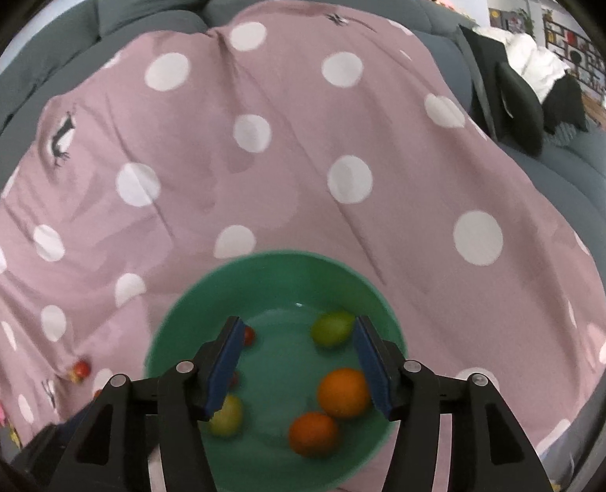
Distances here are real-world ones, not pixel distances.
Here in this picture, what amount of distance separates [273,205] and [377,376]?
308 millimetres

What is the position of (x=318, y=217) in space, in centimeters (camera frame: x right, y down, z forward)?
(2.1, -4.0, 33.5)

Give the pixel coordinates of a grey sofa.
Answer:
[118,40]

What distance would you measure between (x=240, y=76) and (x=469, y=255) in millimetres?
416

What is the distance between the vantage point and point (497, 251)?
0.220m

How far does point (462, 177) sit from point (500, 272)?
0.126 metres

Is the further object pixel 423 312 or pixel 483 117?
pixel 483 117

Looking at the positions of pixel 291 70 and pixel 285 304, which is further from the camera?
pixel 291 70

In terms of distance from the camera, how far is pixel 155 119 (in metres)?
0.252

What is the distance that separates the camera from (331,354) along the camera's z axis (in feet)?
0.690

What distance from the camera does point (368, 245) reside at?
0.300 meters

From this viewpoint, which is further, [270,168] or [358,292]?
[270,168]

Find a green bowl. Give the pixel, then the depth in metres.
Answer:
(271, 271), 0.224 metres

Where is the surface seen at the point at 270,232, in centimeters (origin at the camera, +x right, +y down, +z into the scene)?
(-4.7, -2.0, 34.8)

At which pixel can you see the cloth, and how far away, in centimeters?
(294,177), 35.0 centimeters

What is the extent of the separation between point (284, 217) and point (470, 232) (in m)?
0.255

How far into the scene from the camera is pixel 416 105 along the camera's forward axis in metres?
0.274

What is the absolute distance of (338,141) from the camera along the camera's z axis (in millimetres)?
318

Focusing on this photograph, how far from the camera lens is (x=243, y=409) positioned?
0.186 meters

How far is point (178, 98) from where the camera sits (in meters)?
0.257
